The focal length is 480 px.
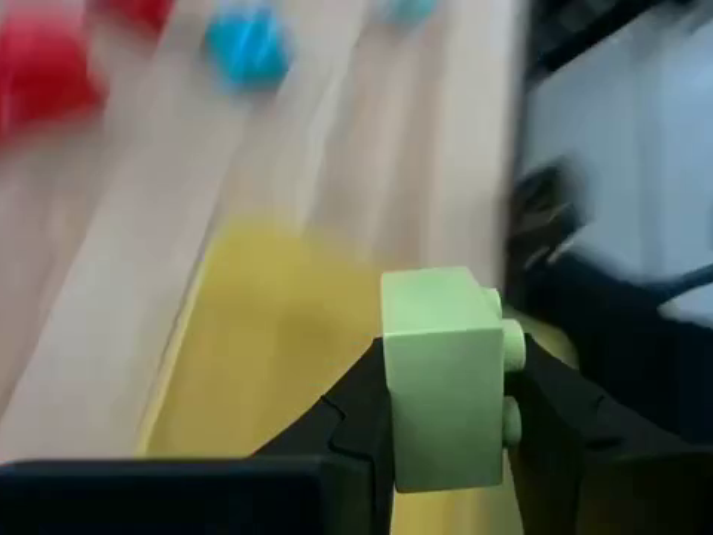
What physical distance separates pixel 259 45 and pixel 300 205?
3.20 inches

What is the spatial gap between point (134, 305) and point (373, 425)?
0.558 feet

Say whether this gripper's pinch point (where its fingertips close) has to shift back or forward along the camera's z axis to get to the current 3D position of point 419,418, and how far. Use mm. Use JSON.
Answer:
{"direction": "back", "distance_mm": 27}

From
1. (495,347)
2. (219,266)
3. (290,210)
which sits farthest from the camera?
(290,210)

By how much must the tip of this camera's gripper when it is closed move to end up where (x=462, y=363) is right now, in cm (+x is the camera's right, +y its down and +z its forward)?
(-0.2, -0.4, -2.9)

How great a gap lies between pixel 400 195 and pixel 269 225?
0.087 m

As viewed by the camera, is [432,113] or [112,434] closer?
[112,434]

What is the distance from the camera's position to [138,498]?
38 mm

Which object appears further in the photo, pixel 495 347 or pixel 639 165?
pixel 639 165

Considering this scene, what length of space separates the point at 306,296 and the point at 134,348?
81 millimetres

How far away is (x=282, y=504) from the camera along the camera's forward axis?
1.45 inches

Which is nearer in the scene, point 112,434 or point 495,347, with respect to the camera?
point 495,347

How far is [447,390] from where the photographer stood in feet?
0.262

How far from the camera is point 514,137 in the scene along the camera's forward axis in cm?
36.5

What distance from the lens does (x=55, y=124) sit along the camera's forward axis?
211 millimetres

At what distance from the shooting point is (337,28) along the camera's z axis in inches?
11.82

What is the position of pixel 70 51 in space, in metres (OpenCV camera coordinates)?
(-0.105, -0.080, 0.186)

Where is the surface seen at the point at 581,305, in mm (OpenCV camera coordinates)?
(169, 28, 348)

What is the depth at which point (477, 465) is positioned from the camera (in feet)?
0.275

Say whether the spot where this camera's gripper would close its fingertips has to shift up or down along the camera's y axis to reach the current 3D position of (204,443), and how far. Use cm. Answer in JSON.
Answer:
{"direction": "down", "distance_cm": 5.4}

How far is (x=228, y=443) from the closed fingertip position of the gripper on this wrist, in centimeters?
14.1

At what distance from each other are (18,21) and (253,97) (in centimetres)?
10.3

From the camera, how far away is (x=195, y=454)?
8.13 inches

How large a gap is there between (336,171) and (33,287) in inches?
5.96

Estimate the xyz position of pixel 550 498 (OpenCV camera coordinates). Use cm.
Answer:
(2.9, 3.4, 6.8)

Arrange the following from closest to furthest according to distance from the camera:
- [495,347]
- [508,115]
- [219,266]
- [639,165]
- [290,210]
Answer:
[495,347]
[219,266]
[290,210]
[508,115]
[639,165]

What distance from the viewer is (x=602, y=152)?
184.4cm
